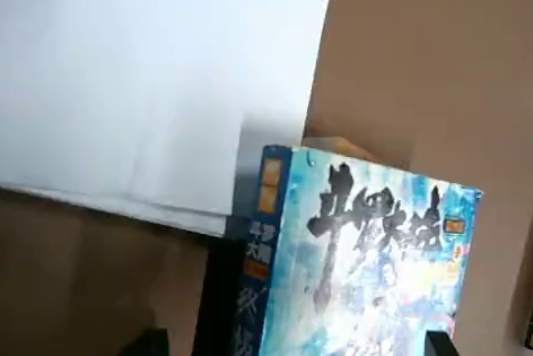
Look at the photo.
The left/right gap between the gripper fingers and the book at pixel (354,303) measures 0.021 meters right.
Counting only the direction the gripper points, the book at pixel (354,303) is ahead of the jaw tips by 0.023 meters.
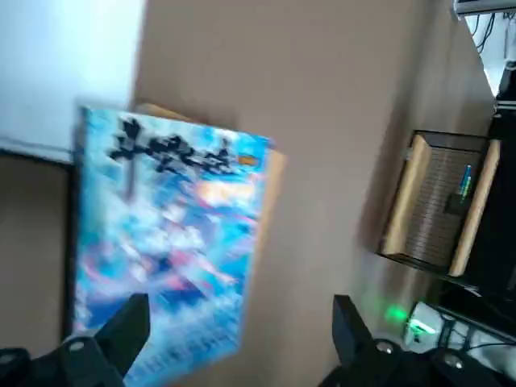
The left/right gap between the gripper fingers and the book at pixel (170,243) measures 0.059 meters left.
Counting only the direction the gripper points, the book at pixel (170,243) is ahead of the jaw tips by 0.078 meters.
